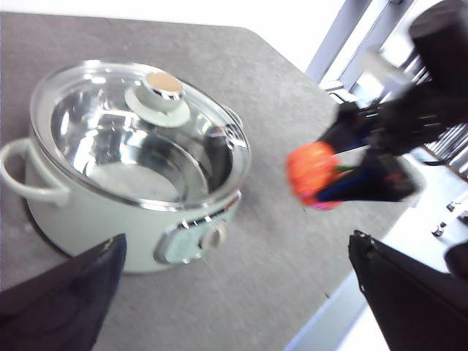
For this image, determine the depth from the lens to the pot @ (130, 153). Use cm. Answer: About 49 cm.
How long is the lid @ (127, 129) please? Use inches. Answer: About 10 in.
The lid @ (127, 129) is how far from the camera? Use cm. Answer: About 46 cm.
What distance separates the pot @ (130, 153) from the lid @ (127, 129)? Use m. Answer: About 0.04 m.
